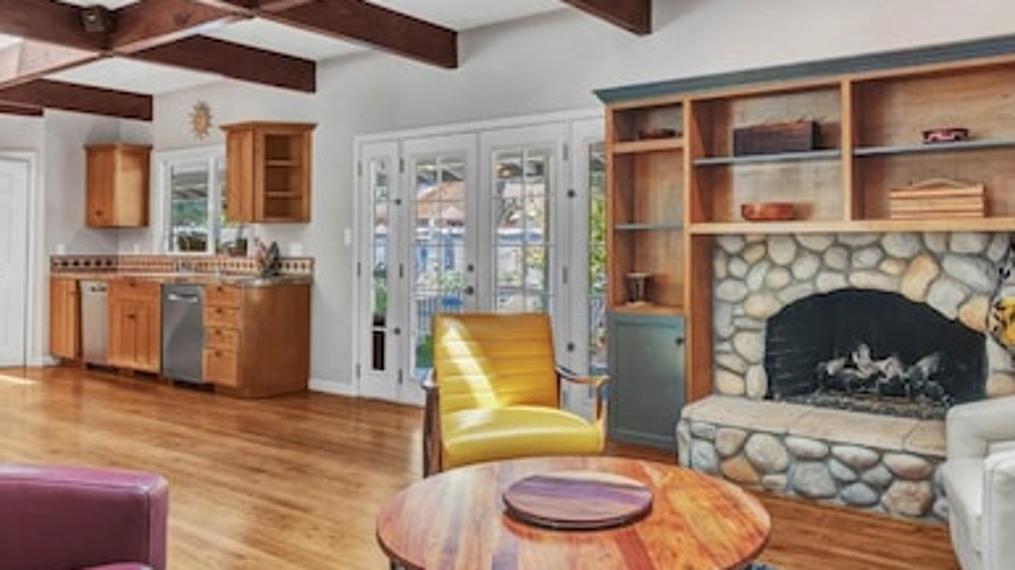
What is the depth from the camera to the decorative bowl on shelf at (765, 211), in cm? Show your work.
Edges: (739, 212), (799, 210)
Actual span across the line of sight ~ 30.8 cm
Apparent span = sqrt((799 - 739)**2 + (212 - 210)**2) = 60 px
Focal length ~ 810 px
Depth = focal length * actual span / apparent span = 810 * 30.8 / 60 = 415.8 cm
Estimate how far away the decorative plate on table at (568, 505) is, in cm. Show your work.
Edges: (502, 501), (652, 501)
Actual span across the line of sight ~ 39.7 cm
Apparent span = 652 - 502 = 150 px
Depth = focal length * actual span / apparent span = 810 * 39.7 / 150 = 214.4 cm
